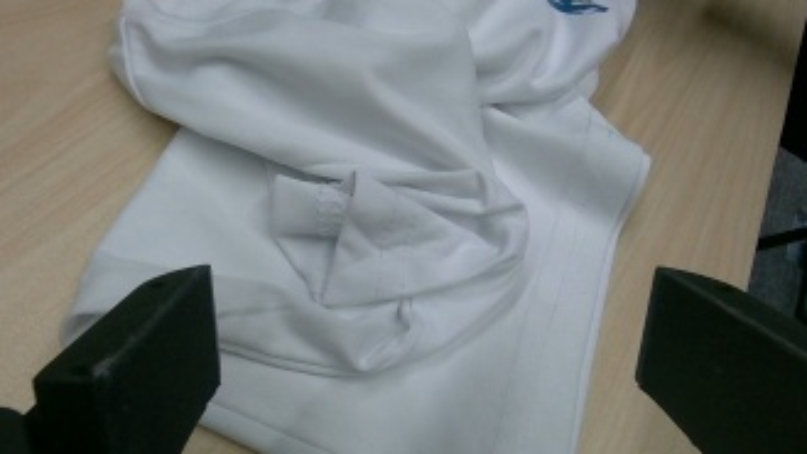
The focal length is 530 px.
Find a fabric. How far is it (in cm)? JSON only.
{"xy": [396, 180], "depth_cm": 16.1}
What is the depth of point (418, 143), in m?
0.16
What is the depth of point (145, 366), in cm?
6.8
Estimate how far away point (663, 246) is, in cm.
19.6
